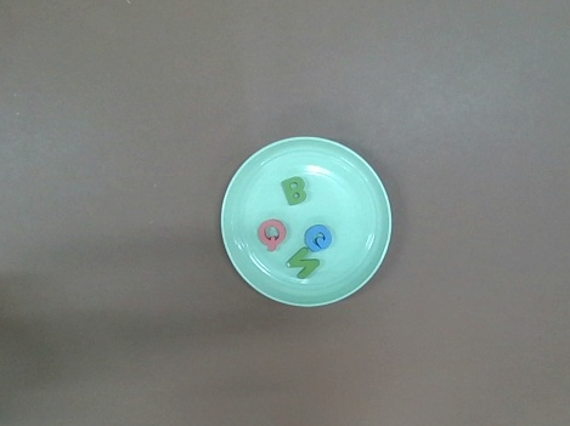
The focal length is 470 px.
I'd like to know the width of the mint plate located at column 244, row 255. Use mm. 200 mm.
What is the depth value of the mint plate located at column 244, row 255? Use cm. 56.8 cm.
